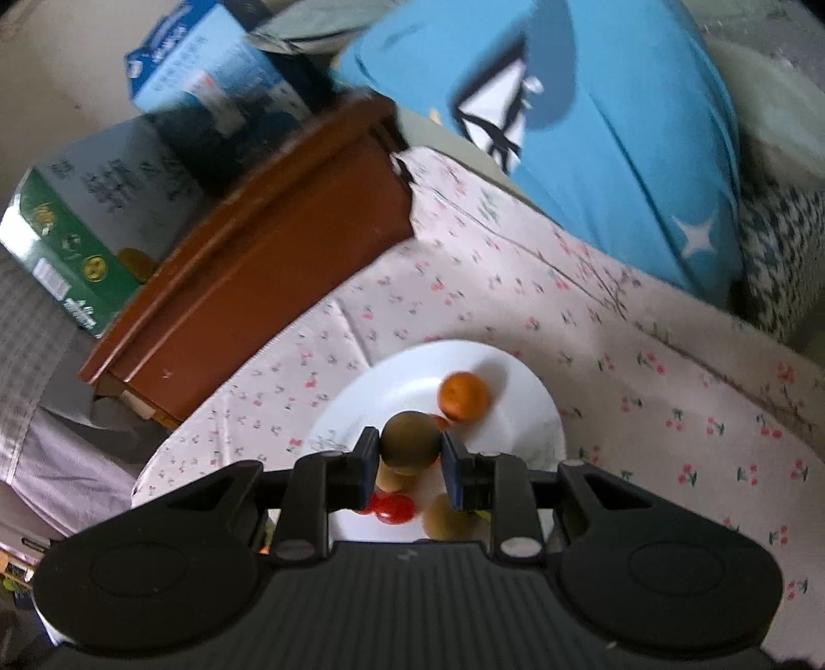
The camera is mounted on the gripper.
[request] The cherry-print cloth @ column 669, row 391 is the destination. Which way should the white plate @ column 522, row 424 be pushed: left or right? Format: JSON
[reply] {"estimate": "right"}
[request] Could you check if the cardboard box @ column 98, row 213 is to the left or right of the white plate @ column 522, row 424 in this image? Format: JSON
[reply] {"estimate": "left"}
[request] Please say whether the orange @ column 465, row 399 appears left or right of the cherry-print cloth @ column 669, row 391 in the photo. Format: JSON
[reply] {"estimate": "left"}
[request] Does the orange @ column 465, row 399 come in narrower than 80 mm? Format: JSON
[reply] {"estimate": true}
[request] Judging by the image, which way, down or up, should the cherry-print cloth @ column 669, row 391 go to reach the cardboard box @ column 98, row 213? Format: JSON
[reply] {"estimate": "up"}
[request] The cardboard box @ column 98, row 213 stays put while the cherry-print cloth @ column 669, row 391 is moved to it. Is that move closer to the camera or farther from the camera? Format: JSON
[reply] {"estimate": "farther"}
